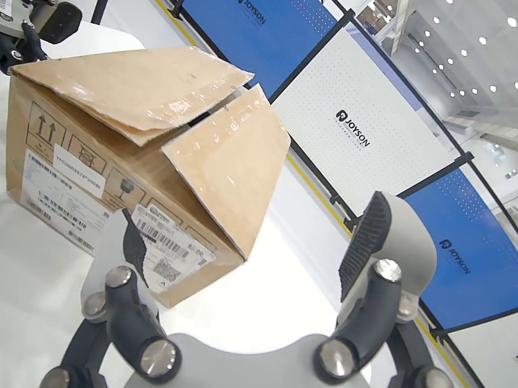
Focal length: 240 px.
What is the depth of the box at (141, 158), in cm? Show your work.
Actual size ≈ 24.6 cm
Edges: (8, 97), (264, 215)
Apparent size = √((264 - 8)² + (215 - 97)²) = 282 px
Distance = focal length × actual size / apparent size = 240 × 24.6 / 282 = 20.9 cm
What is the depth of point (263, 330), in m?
0.376
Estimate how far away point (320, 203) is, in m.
2.158
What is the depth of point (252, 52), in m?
2.287
